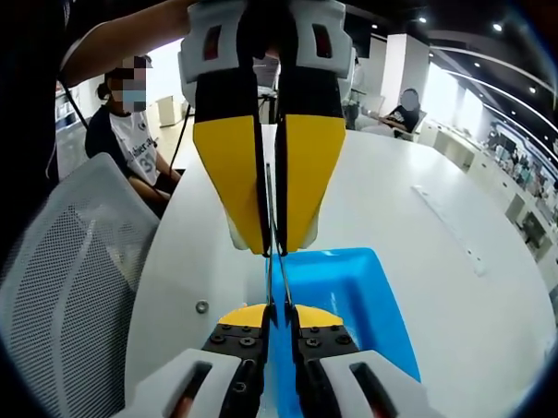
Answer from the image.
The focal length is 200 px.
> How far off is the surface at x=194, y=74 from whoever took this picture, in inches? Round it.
2 inches
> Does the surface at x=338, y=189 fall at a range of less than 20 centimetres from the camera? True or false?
false
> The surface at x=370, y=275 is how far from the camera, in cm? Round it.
19 centimetres
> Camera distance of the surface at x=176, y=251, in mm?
247 millimetres
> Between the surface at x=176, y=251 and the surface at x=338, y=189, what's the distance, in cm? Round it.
32 centimetres
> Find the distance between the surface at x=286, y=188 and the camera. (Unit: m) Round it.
0.06 metres
